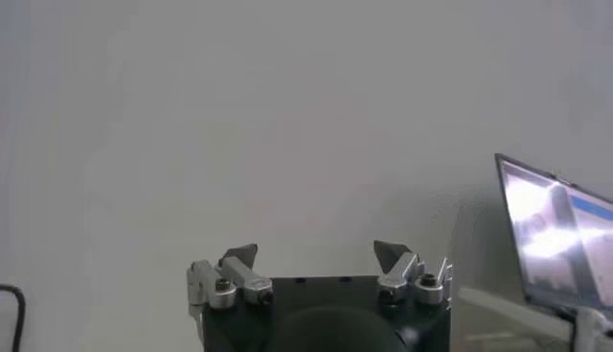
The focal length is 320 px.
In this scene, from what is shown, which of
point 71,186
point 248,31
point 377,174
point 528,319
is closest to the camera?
point 528,319

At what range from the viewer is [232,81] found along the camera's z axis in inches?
19.49

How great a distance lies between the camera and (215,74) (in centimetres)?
49.0

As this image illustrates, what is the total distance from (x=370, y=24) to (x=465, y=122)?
0.858 feet

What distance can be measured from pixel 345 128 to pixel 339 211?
0.14 m

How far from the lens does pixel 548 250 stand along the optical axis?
1.676 feet

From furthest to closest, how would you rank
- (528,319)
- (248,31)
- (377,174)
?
(377,174) → (248,31) → (528,319)

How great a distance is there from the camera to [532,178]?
0.57 metres

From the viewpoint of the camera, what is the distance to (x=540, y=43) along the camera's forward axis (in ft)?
2.23

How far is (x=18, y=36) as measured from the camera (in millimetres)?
427

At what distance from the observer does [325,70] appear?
0.54 metres

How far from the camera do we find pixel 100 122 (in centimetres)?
44.8

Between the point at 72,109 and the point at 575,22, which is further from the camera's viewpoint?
the point at 575,22

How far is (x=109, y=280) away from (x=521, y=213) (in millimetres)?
648

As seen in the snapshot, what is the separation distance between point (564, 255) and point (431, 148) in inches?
11.04

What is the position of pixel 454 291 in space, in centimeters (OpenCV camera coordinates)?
(27.3, 20.5, 58.7)

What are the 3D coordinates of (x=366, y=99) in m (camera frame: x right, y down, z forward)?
(0.101, -0.146, 0.555)

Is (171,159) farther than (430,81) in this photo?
No

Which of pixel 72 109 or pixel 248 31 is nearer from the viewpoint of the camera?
pixel 72 109

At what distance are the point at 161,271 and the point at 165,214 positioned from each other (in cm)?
8.3

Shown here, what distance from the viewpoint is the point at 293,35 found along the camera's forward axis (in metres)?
0.52

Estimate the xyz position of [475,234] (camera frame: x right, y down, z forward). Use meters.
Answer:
(0.322, 0.102, 0.607)

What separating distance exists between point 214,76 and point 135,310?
0.37 m
